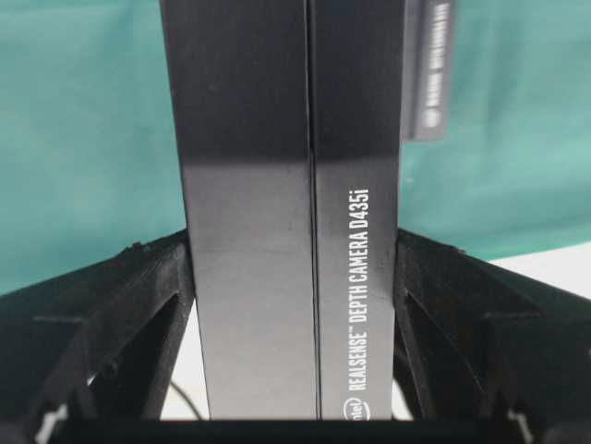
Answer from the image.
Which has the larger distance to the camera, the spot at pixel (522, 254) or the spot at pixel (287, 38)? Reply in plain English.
It would be the spot at pixel (522, 254).
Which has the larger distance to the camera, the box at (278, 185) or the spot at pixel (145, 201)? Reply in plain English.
It would be the spot at pixel (145, 201).
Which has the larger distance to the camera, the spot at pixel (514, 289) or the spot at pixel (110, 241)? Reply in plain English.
It would be the spot at pixel (110, 241).
